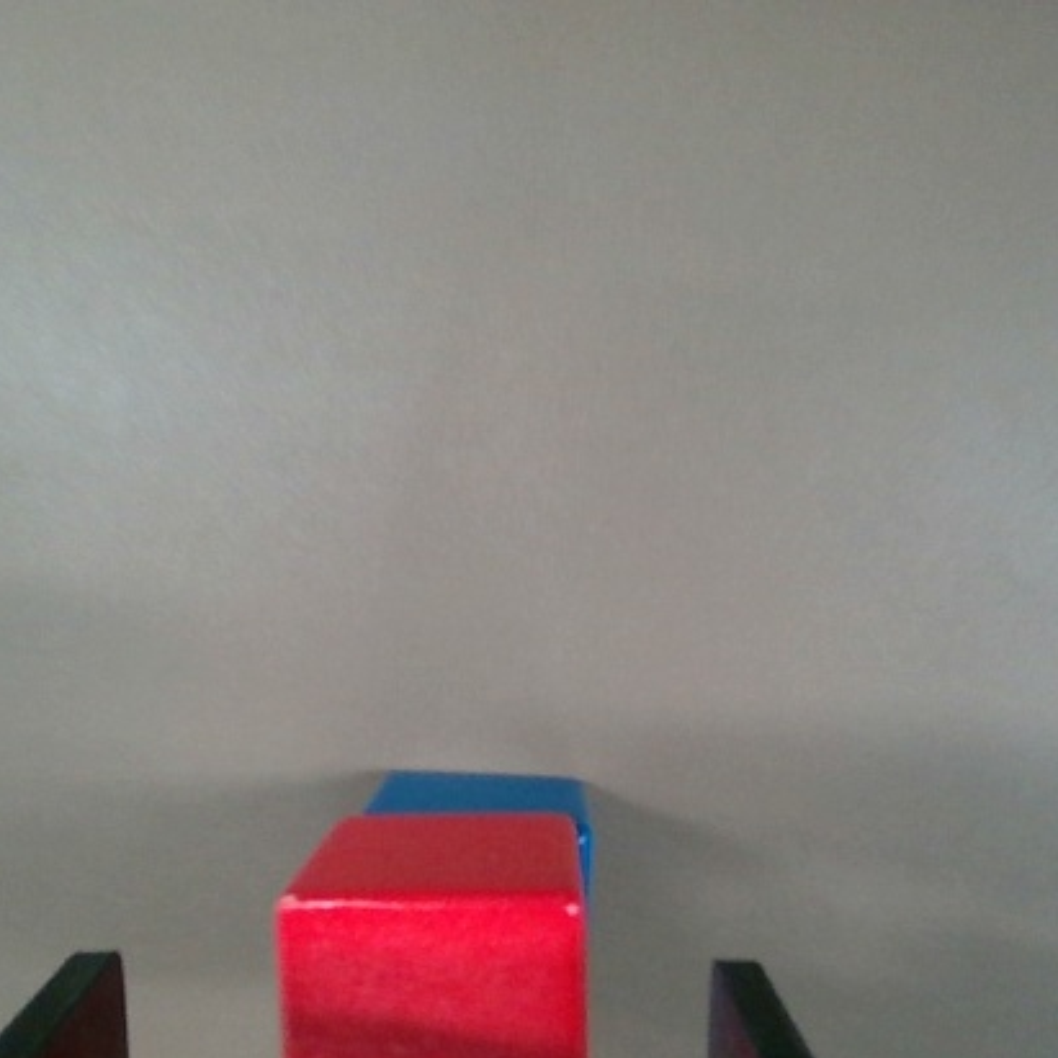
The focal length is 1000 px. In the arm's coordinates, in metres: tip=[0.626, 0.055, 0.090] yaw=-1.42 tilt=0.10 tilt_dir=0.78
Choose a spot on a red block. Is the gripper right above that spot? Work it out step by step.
Red block: at (426, 928)
Spot straight below the gripper: (427, 984)
Error right in the image ≈ 0.001 m
Error up in the image ≈ 0.011 m
Image right, in the arm's axes = (cos(yaw), sin(yaw)) = (cos(-1.42), sin(-1.42)) = (0.150, -0.989)
Image up, in the arm's axes = (-sin(yaw), cos(yaw)) = (0.989, 0.150)
Move = error right * image right + error up * image up = 0.001 * (0.150, -0.989) + 0.011 * (0.989, 0.150) = (0.011, 0.001) m
New position = tip + move = (0.626, 0.055) + (0.011, 0.001) = (0.637, 0.056) m
Distance to move = sqrt(0.011^2 + 0.001^2) = 0.011 m
Lined up (within 0.02 m)? 0.011 < 0.02, so yes
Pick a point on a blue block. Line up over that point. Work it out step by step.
Blue block: at (410, 791)
Spot straight below the gripper: (427, 984)
Error right in the image ≈ -0.013 m
Error up in the image ≈ 0.016 m
Image right, in the arm's axes = (cos(yaw), sin(yaw)) = (cos(-1.42), sin(-1.42)) = (0.150, -0.989)
Image up, in the arm's axes = (-sin(yaw), cos(yaw)) = (0.989, 0.150)
Move = error right * image right + error up * image up = -0.013 * (0.150, -0.989) + 0.016 * (0.989, 0.150) = (0.014, 0.015) m
New position = tip + move = (0.626, 0.055) + (0.014, 0.015) = (0.640, 0.070) m
Distance to move = sqrt(0.014^2 + 0.015^2) = 0.021 m
Lined up already (within 0.02 m)? 0.021 >= 0.02, so no
